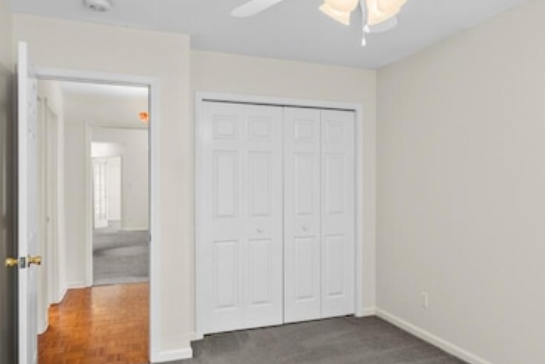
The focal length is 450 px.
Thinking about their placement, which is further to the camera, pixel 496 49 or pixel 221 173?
pixel 221 173

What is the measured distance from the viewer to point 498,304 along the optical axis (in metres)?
2.89

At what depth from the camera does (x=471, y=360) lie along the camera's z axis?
309cm

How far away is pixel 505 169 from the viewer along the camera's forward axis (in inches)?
112

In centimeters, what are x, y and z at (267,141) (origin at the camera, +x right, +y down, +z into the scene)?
(-4, -36, 402)

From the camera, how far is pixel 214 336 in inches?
149

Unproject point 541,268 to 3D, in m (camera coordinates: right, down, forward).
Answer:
(1.60, 0.51, 2.59)

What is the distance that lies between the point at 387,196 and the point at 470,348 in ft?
4.94

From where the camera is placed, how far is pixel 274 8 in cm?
285

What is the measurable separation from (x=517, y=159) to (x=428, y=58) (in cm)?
121

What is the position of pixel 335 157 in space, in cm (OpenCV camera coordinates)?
(60, -23, 425)

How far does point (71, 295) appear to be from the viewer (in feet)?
17.3

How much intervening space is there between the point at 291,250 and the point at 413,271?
1095 mm

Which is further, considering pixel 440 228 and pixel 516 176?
pixel 440 228

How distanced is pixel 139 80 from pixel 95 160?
6.95 m

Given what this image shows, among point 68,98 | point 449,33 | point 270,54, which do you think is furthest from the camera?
point 68,98

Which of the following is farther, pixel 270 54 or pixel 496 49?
pixel 270 54

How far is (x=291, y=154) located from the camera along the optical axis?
13.4 ft

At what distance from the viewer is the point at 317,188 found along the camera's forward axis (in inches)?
165

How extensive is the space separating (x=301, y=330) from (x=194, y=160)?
172 cm

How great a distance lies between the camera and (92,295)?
17.3 feet

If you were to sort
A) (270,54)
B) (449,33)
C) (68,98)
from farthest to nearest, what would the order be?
(68,98), (270,54), (449,33)

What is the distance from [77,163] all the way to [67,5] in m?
3.06
